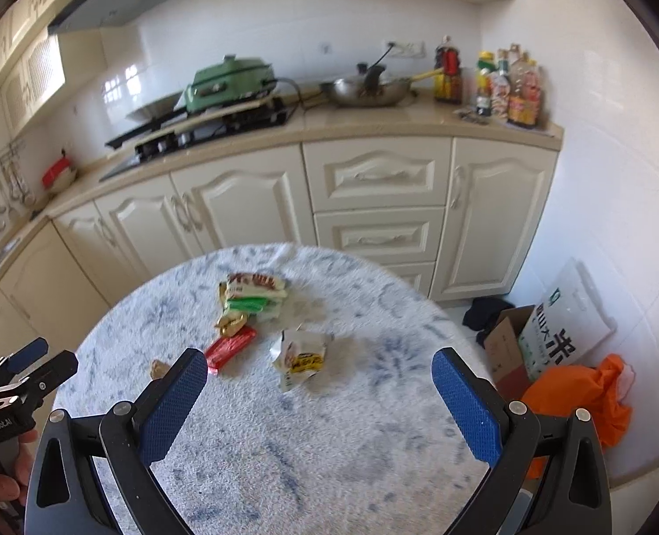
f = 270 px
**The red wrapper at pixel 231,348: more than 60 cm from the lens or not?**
No

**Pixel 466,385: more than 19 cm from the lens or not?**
No

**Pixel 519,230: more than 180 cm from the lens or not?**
No

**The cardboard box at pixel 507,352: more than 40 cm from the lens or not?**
Yes

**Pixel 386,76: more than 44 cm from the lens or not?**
Yes

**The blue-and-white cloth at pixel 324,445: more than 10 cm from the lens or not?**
Yes

